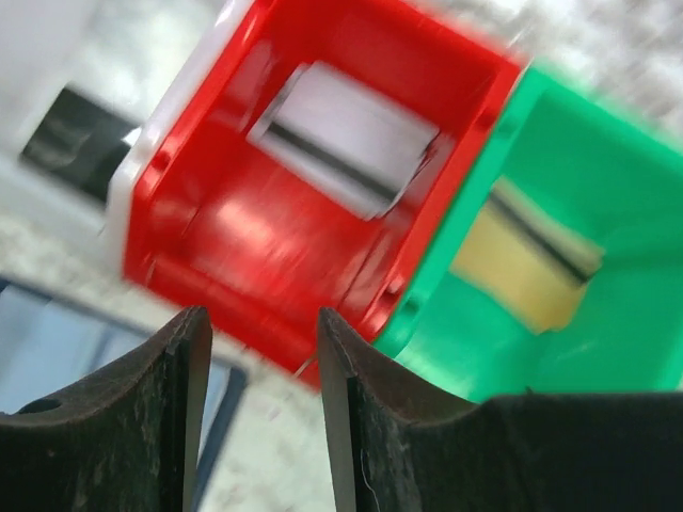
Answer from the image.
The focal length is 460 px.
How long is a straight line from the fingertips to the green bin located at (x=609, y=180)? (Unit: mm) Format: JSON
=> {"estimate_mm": 198}
